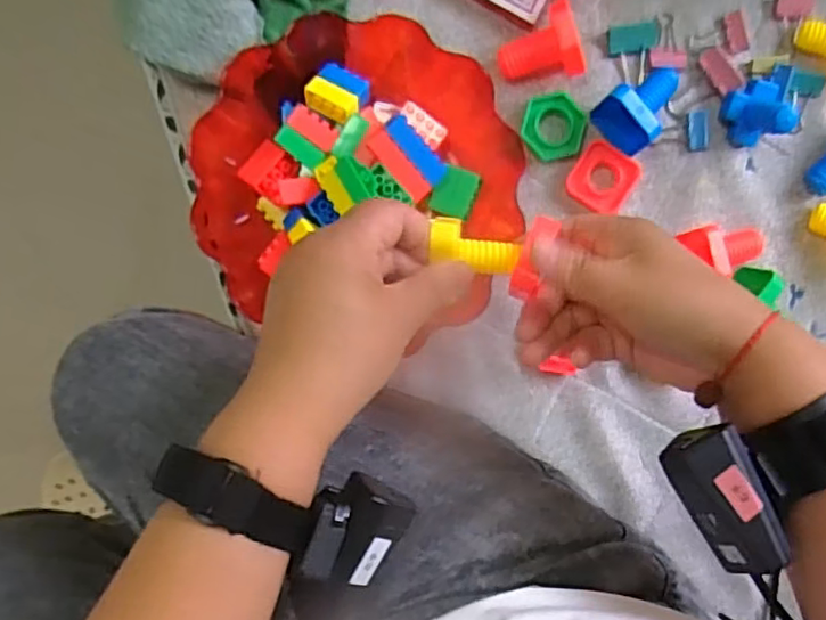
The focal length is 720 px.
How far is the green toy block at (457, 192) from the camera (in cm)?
49.9
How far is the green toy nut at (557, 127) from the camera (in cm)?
49.7
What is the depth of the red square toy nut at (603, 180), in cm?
50.8
